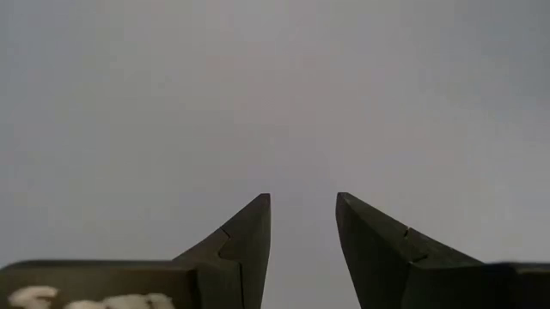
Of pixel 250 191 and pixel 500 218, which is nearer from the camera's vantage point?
pixel 250 191

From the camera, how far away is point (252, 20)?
0.169 meters

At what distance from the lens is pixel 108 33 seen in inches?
5.99

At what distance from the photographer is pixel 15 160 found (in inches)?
5.62

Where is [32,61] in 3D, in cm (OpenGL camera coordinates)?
(-12.8, 5.0, -14.4)

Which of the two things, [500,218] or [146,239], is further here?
[500,218]

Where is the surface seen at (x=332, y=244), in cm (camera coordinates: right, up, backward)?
(3.6, -5.6, -17.7)

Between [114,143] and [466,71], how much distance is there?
23.8cm

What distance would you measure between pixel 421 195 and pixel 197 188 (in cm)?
14.9

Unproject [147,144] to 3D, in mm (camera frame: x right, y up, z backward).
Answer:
(-72, 7, -155)

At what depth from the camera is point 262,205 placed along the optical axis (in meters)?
0.092

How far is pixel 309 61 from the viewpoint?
17.6 cm

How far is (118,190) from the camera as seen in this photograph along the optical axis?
15.2cm

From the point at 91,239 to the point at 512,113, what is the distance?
0.968 feet

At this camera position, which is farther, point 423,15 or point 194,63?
point 423,15

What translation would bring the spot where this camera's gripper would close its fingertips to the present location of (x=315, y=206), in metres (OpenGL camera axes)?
(0.014, -0.013, -0.066)

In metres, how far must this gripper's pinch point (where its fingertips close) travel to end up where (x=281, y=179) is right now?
0.062

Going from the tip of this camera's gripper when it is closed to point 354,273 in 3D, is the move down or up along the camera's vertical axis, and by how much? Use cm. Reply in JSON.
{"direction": "down", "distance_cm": 1.9}

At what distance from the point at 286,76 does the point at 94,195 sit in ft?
0.422

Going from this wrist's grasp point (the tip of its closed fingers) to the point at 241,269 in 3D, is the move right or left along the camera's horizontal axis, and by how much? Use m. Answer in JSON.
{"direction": "left", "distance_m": 0.018}

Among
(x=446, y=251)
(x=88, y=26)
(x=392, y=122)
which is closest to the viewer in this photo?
(x=446, y=251)

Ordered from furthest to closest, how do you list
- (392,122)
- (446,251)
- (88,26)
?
(392,122) > (88,26) > (446,251)

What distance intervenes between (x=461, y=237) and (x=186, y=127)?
0.659ft

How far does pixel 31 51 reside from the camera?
144mm

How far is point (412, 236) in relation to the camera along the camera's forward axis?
2.74 inches

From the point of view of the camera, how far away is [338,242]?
0.177m

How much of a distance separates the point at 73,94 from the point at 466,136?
9.92 inches
